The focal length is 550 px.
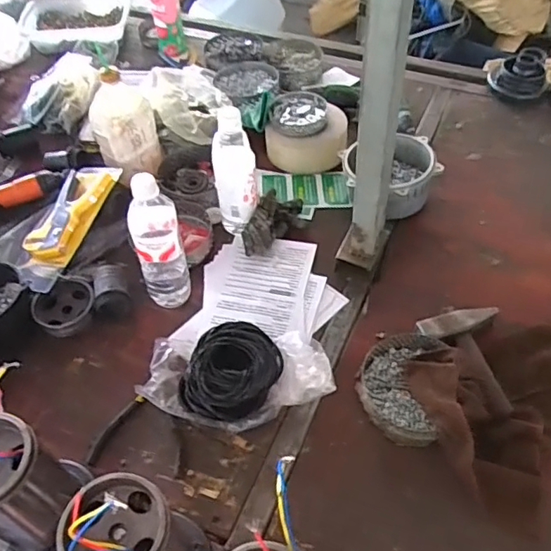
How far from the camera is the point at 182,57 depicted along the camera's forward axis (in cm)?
132.9

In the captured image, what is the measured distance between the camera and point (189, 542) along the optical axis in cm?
59.3

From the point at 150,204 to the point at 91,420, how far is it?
29.8 cm

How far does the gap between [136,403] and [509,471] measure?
0.481 m

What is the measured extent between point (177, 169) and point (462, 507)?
733mm

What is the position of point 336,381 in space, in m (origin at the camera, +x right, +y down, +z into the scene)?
(0.083, 0.143, 0.742)

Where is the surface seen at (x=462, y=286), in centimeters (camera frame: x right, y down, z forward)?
(30.0, 1.8, 88.4)

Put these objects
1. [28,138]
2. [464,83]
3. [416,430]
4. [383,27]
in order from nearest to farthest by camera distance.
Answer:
[383,27] → [416,430] → [28,138] → [464,83]

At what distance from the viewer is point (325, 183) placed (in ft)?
3.345

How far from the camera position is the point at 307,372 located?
0.715m

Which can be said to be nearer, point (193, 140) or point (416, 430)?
point (416, 430)

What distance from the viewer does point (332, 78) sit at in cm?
127.2

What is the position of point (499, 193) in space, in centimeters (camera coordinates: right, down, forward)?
(39.6, -14.5, 97.5)

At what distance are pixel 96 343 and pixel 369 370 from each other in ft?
1.312

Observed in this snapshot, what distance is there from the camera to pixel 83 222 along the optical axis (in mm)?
904

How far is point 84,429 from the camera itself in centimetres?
73.8

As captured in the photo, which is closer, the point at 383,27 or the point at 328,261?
the point at 383,27

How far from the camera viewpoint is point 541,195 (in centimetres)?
96.0

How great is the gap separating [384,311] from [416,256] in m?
0.137

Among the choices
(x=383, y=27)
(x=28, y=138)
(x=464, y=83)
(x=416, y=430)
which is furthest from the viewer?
(x=464, y=83)

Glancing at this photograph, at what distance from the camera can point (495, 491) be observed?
66.1 centimetres

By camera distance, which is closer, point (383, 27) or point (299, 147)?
point (383, 27)

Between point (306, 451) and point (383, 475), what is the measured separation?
9.8 centimetres
